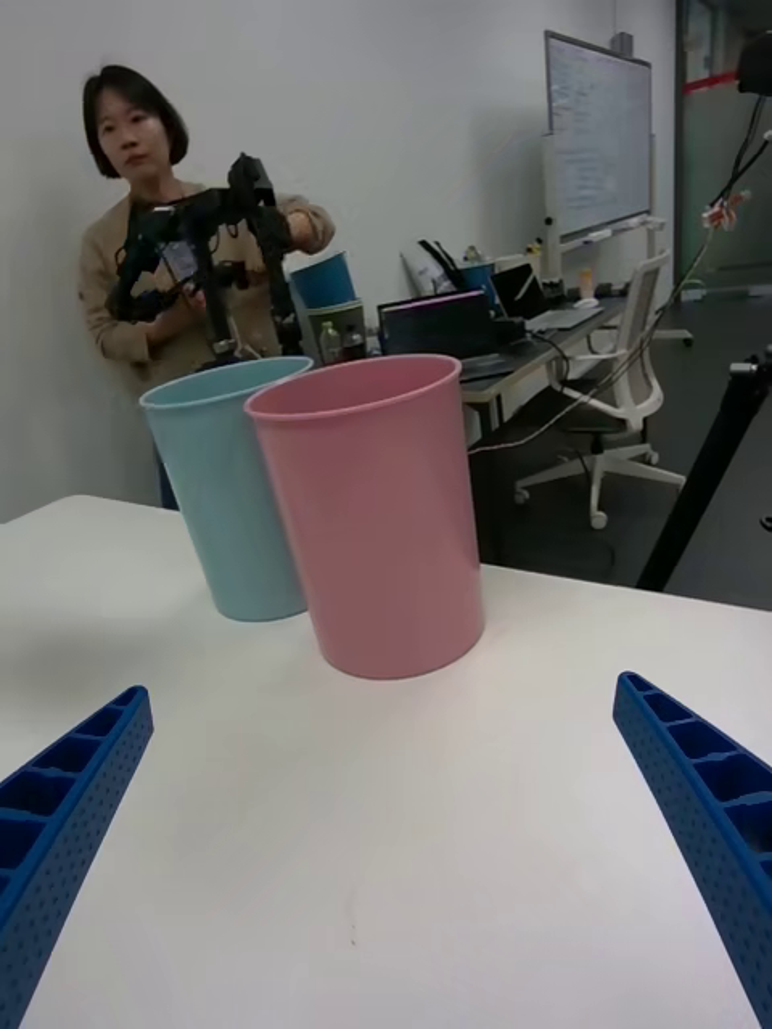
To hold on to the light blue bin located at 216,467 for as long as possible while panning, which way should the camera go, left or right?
Left.
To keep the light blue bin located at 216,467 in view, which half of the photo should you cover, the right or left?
Right.
